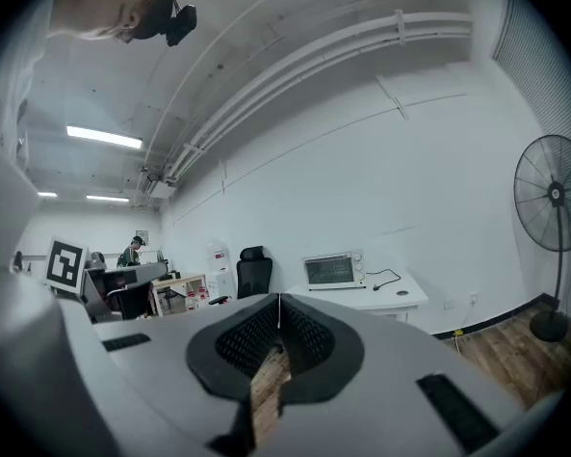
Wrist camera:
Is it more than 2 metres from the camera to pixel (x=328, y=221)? no
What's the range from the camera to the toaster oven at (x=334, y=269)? 0.9 metres or so.
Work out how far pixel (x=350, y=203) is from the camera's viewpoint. Maybe 1.2 metres.
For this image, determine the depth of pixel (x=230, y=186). The camera is 2.1 metres from pixel (x=230, y=186).
